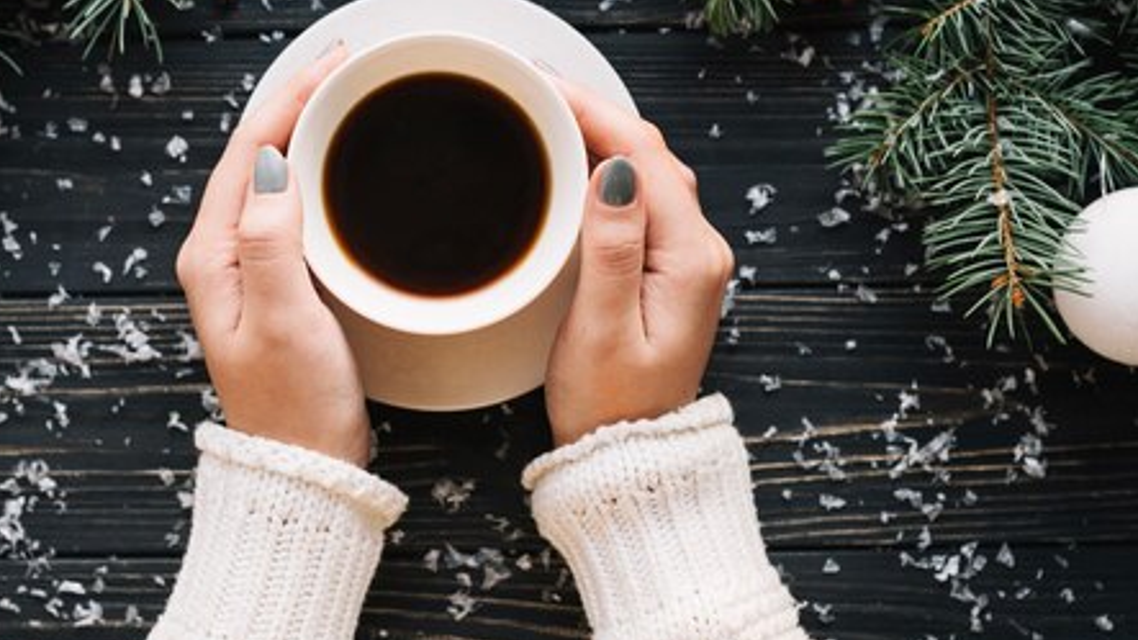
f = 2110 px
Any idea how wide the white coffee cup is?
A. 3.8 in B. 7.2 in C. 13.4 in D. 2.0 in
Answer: A
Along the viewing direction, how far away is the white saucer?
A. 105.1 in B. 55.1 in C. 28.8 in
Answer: C
